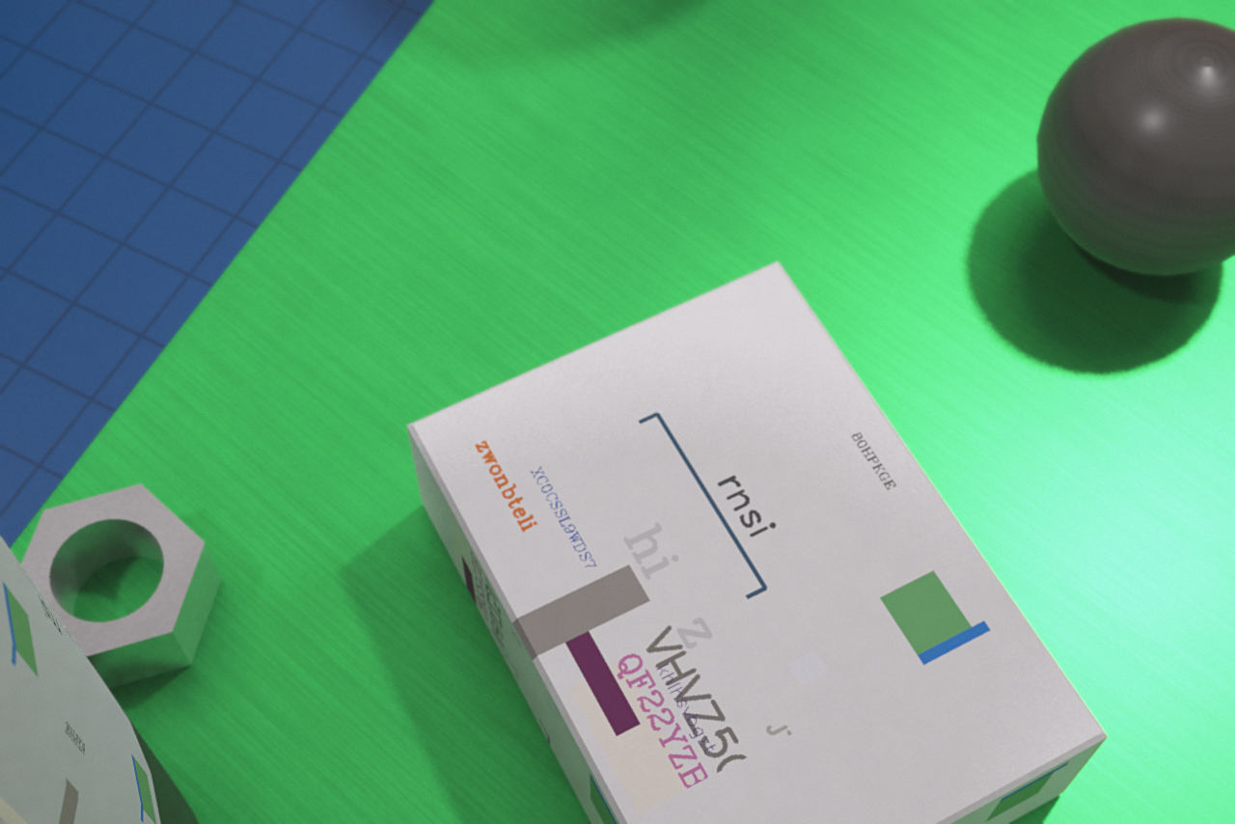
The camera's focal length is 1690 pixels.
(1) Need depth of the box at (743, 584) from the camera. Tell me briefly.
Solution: Maybe 0.239 metres.
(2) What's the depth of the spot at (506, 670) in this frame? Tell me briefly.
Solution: About 0.261 metres.
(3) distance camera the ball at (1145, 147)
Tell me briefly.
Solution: Maybe 0.267 metres.
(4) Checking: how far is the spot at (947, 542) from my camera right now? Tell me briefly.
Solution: The camera is 0.243 metres from the spot at (947, 542).
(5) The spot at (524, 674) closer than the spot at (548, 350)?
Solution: yes
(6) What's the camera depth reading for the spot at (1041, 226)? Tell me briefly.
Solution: Roughly 0.304 metres from the viewpoint.
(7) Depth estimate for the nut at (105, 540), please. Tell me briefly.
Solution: 0.263 metres, roughly.
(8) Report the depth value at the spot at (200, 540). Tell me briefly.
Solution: I'd estimate 0.256 metres.
